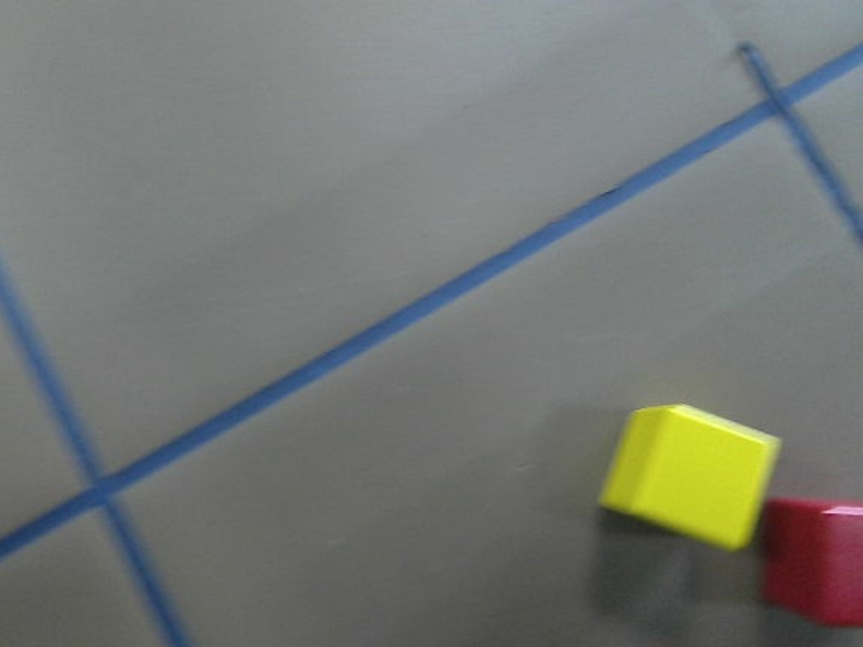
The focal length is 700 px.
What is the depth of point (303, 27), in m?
0.379
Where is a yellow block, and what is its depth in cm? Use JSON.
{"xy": [691, 473], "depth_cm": 30.2}
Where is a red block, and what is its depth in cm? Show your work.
Position in the image: (814, 560)
Opposite edges: (812, 500), (812, 622)
Size in pixels = 622 - 500 = 122 px
True size ≈ 5.3 cm
Distance from the camera = focal length * true size / size in pixels = 700 * 5.3 / 122 = 30.4 cm
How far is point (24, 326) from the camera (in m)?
0.361
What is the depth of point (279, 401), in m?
0.355
